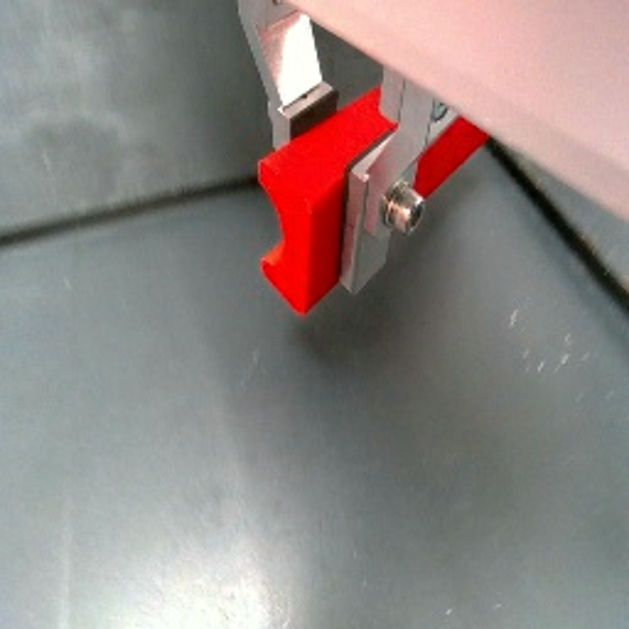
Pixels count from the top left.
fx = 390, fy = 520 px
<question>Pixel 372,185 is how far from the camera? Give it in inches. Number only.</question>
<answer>4.6</answer>
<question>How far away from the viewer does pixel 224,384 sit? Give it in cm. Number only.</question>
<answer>16.3</answer>
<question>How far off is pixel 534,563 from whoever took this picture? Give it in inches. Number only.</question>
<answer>5.1</answer>
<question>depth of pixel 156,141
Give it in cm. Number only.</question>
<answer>20.7</answer>
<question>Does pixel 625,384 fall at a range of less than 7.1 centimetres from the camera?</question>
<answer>no</answer>
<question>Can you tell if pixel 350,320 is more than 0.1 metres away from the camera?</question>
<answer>yes</answer>
